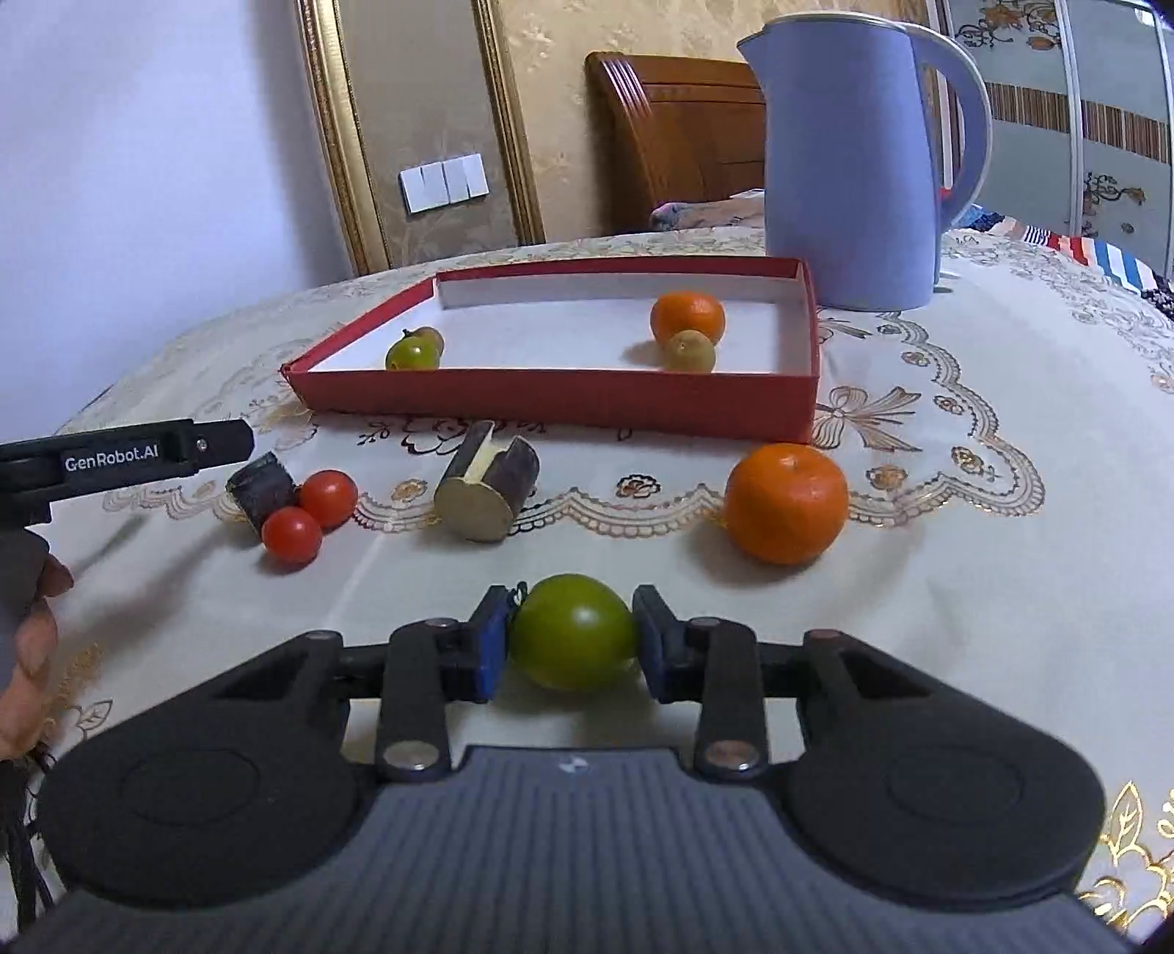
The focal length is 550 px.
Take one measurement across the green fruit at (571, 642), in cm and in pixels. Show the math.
Actual size ≈ 2.9 cm
Edge pixels: (557, 688), (592, 579)
Apparent size = √((592 − 557)² + (688 − 579)²) = 114 px
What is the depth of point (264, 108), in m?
0.777
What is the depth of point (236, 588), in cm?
21.1
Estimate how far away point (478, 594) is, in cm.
19.2
